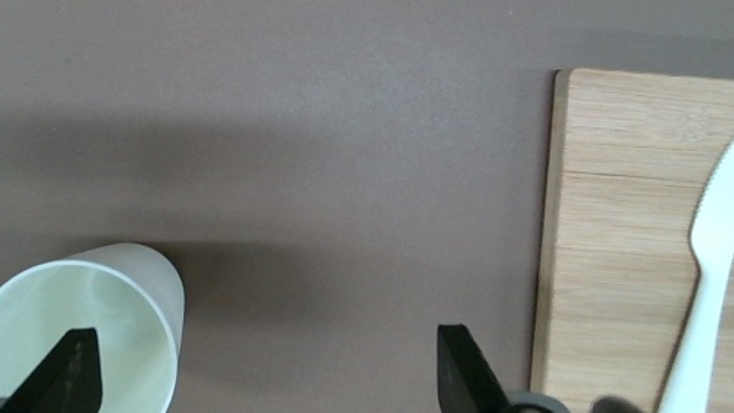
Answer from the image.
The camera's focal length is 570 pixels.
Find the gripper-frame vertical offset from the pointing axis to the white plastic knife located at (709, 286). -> Move 3.4 centimeters down.
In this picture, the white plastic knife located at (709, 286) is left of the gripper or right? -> Looks like right.
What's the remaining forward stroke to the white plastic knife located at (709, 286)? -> About 11.3 centimeters, forward only.
